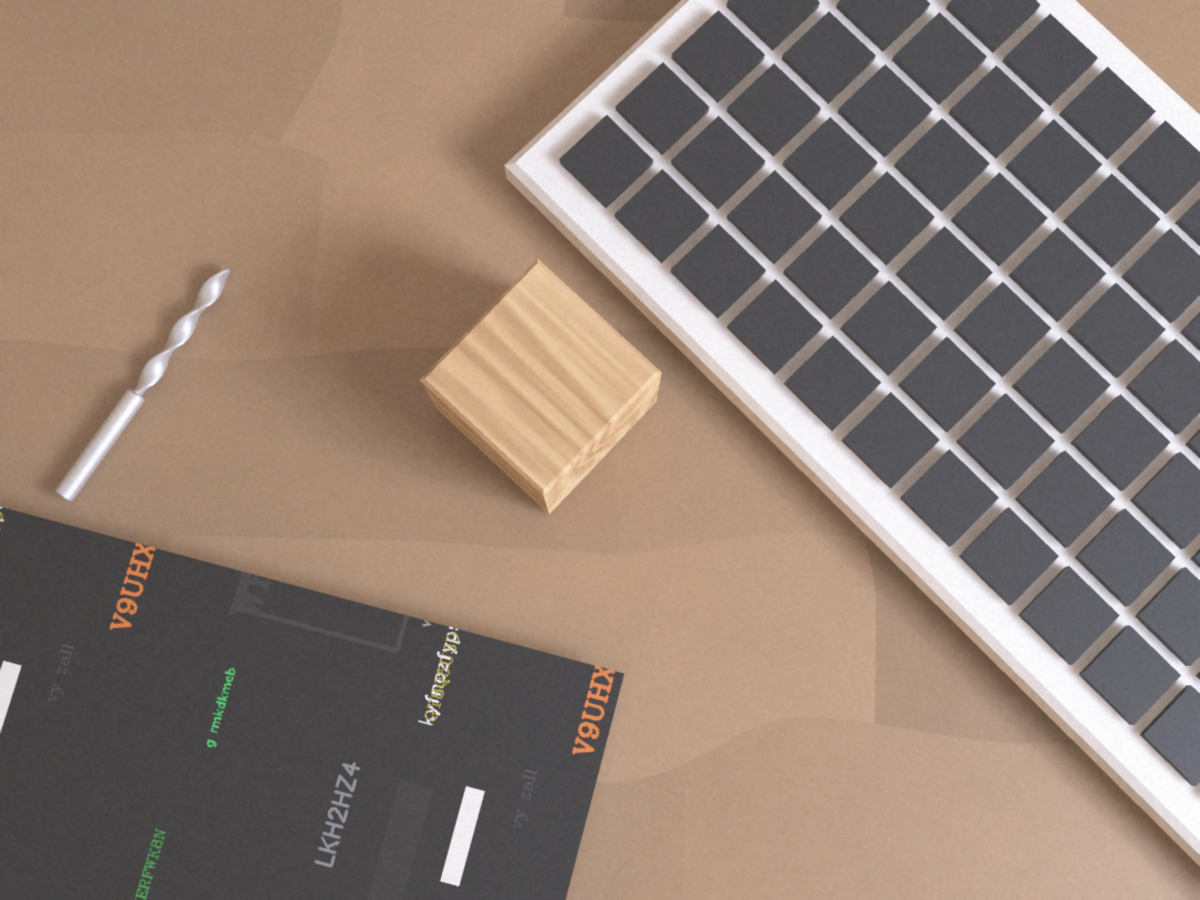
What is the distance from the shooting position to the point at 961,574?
0.362 meters

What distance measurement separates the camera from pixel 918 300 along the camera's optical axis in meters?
0.372

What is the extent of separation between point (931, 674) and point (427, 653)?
12.0 cm

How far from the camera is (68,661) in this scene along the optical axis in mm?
363

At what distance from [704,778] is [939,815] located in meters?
0.056

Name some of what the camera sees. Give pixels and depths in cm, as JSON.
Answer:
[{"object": "cube", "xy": [543, 385], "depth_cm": 34.5}]

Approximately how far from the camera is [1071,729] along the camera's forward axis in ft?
1.182

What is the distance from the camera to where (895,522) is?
364 mm

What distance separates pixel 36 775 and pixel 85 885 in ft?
0.090

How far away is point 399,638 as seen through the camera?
1.194ft

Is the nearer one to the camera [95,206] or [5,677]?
[5,677]

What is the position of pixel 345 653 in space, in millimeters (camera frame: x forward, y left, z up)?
(364, 59, -47)

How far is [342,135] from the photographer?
0.393 metres

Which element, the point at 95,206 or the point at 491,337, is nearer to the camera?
the point at 491,337

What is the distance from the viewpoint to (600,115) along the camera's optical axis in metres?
0.379

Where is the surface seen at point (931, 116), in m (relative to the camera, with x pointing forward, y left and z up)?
(0.379, -0.080, 0.081)

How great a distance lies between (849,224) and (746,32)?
55 mm
